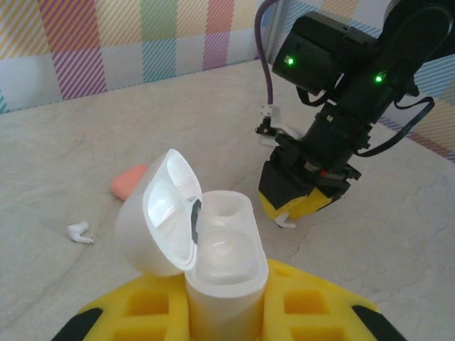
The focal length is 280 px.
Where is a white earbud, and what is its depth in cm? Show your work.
Pixel: (75, 230)
Edges: (76, 223), (82, 242)
Span in the image = √((82 − 76)² + (242 − 223)²) = 20 px
Physical span ≈ 2.2 cm
Distance from the camera = focal length × physical span ÷ span in the image = 280 × 2.2 ÷ 20 = 30.8 cm
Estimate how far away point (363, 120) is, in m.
0.282
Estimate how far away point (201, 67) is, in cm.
73.4
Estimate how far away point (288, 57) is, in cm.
28.6
